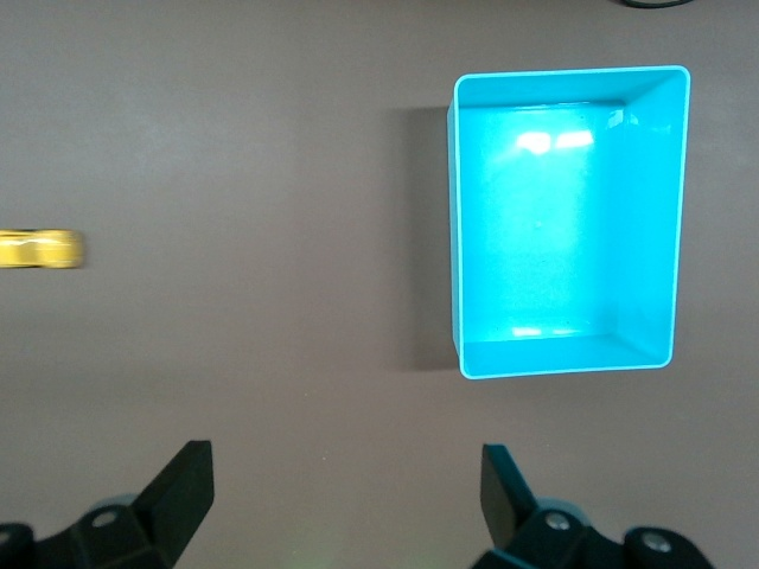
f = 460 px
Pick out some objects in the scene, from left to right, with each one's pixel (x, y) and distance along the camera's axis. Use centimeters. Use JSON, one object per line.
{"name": "yellow toy car", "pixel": [18, 248], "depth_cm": 54.9}
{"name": "blue plastic bin", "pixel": [566, 187], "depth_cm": 58.4}

